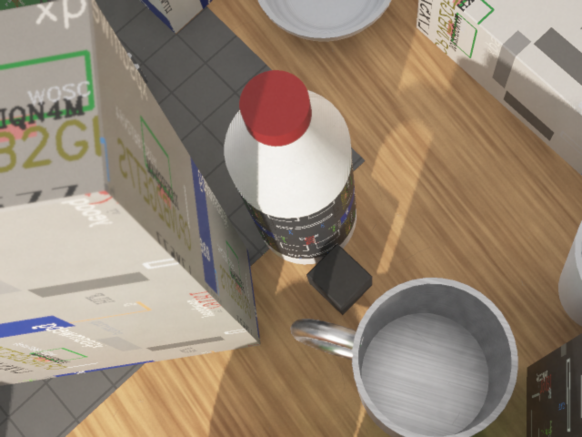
**quick q: the point at (346,238) farther from cam than the bottle near (293,167)? Write 1 for yes and 0 for no.**
1

**From the camera, how far is the block near (339,279), in m?**
0.511 m

**Estimate how far from the lens the mug near (426,358) is. Answer in m.**
0.519 m

**How far apart, point to point, are the bottle near (293,167) and the mug near (426,358), in m?**
0.174 m

**Estimate depth: the point at (118,172). Answer in m.**
0.246 m

**Tell me which of the point at (121,199) and the point at (347,296) sits nearer to the lens.**
The point at (121,199)

**Estimate the distance from the camera to the point at (543,382). Answer in m.**
0.460 m

**What's the distance to the point at (506,409) from the camera position, in m?**
0.511 m

